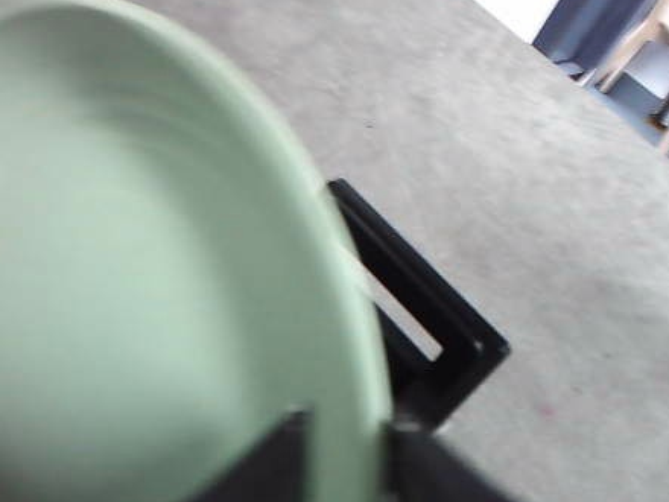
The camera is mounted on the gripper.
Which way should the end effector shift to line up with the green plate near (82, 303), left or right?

left

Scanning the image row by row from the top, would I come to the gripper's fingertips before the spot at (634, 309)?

no

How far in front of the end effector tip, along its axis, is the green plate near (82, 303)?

40mm

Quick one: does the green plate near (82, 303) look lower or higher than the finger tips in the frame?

higher

